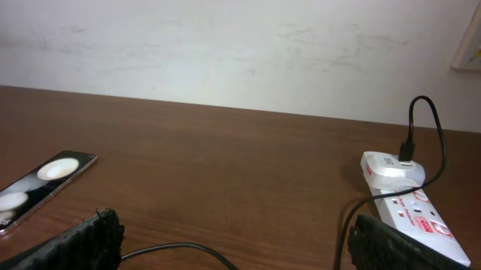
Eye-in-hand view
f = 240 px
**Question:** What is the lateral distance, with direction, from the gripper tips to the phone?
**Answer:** left 29.7 cm

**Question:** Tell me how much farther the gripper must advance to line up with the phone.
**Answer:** around 19.6 cm

